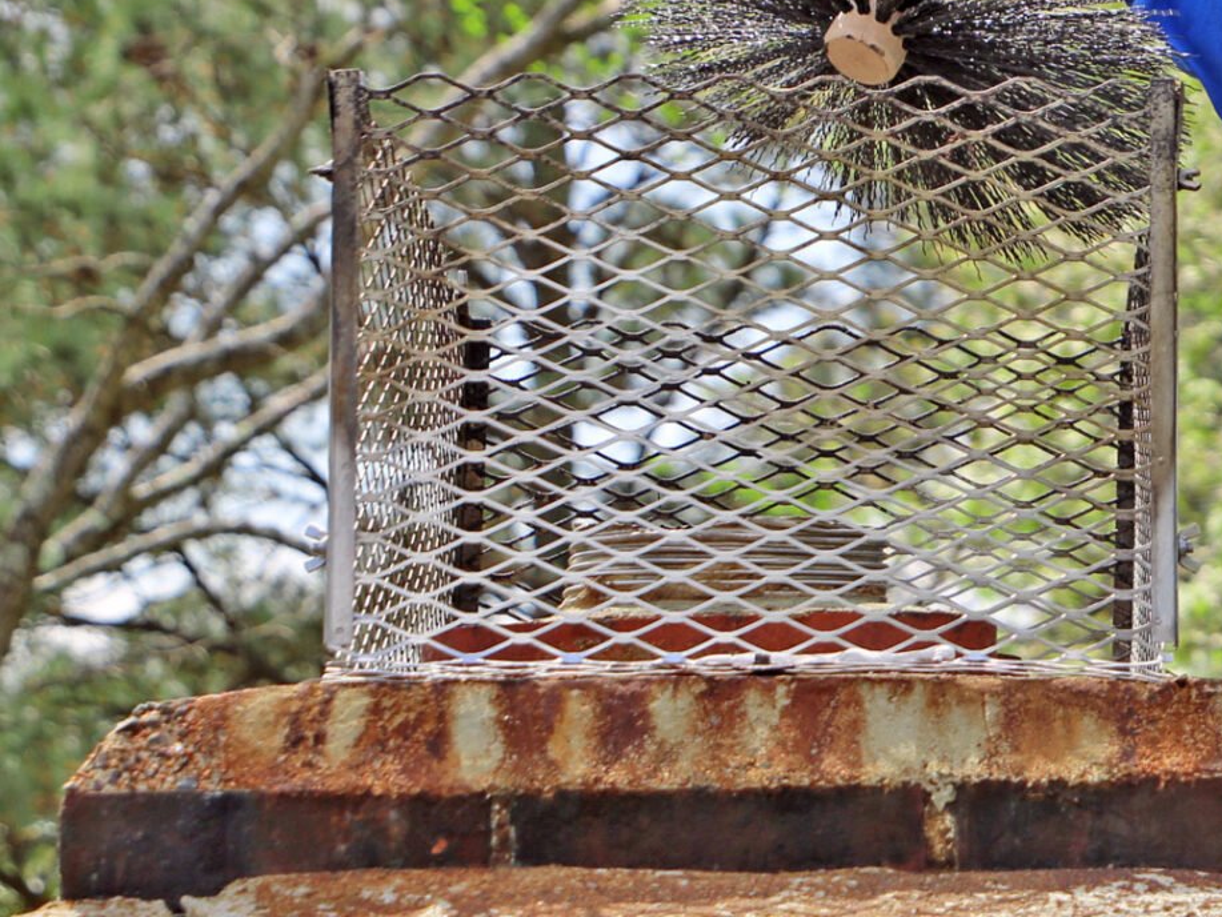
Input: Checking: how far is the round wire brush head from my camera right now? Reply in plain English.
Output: Relative to the camera, the round wire brush head sits at a depth of 5.7ft.
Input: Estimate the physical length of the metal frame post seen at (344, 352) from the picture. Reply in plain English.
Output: The actual length of the metal frame post seen at (344, 352) is close to 1.1ft.
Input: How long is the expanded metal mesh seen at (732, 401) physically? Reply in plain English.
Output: The actual length of the expanded metal mesh seen at (732, 401) is close to 1.7ft.
